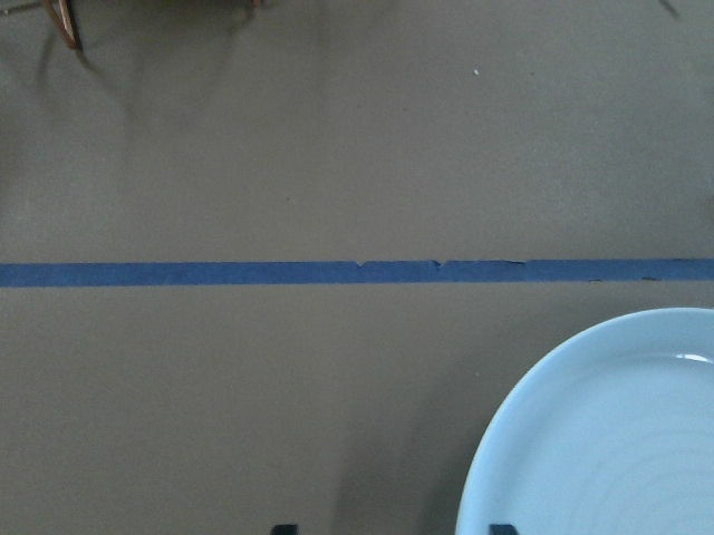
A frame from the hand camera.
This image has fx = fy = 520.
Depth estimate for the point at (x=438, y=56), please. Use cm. 25.5 centimeters
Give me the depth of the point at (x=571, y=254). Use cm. 21.9 centimeters
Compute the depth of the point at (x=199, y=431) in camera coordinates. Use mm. 185 millimeters
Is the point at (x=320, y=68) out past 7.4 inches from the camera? Yes
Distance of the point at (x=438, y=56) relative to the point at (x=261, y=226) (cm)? 12.5 centimeters
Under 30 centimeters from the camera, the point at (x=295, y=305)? Yes
